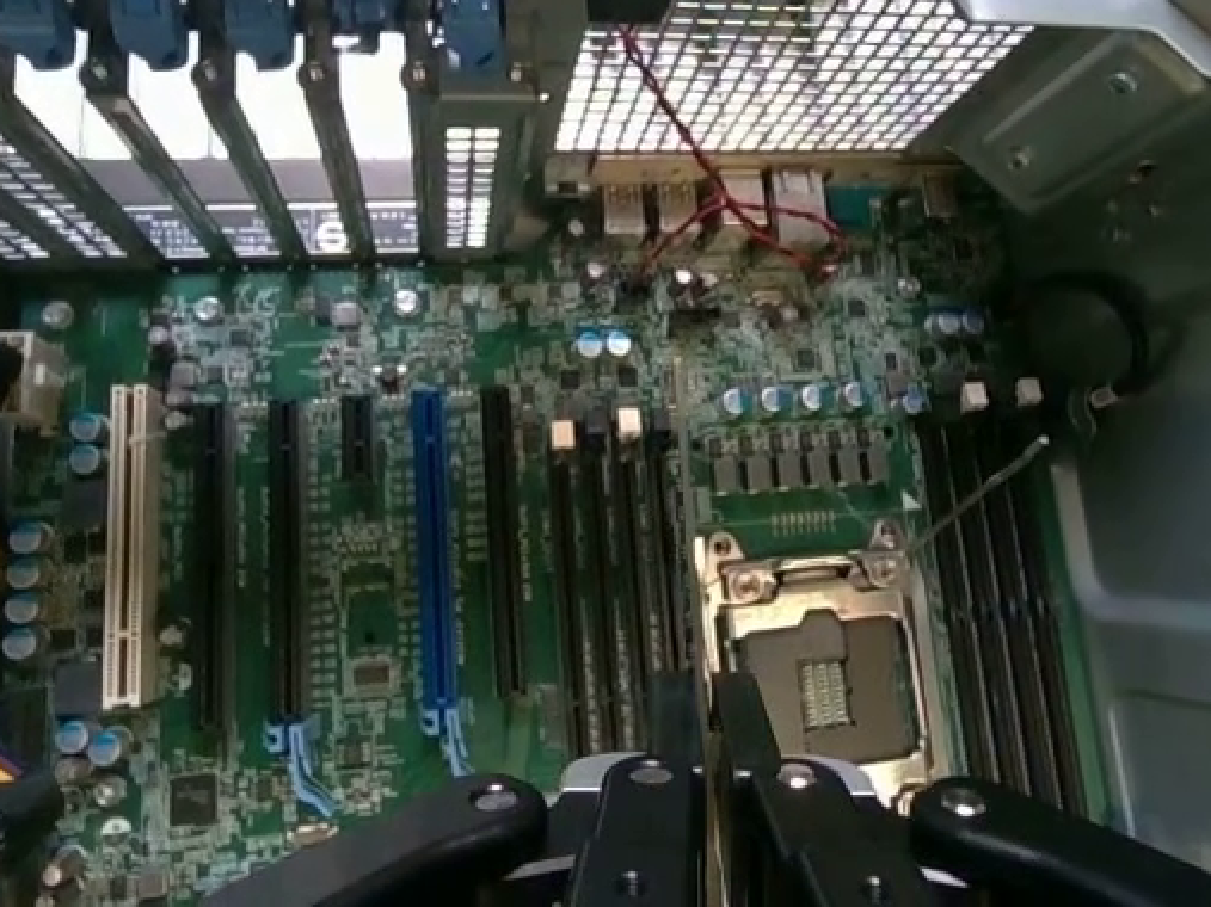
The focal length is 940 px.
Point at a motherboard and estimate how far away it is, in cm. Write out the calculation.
Pixel: (366, 538)
Edges: (8, 606), (926, 503)
Span in pixels = √((926 - 8)² + (606 - 503)²) = 924 px
True span ≈ 27.1 cm
Depth = focal length × true span / span in pixels = 940 × 27.1 / 924 = 27.6 cm
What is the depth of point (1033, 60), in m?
0.241
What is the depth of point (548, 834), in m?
0.094
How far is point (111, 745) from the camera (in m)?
0.244
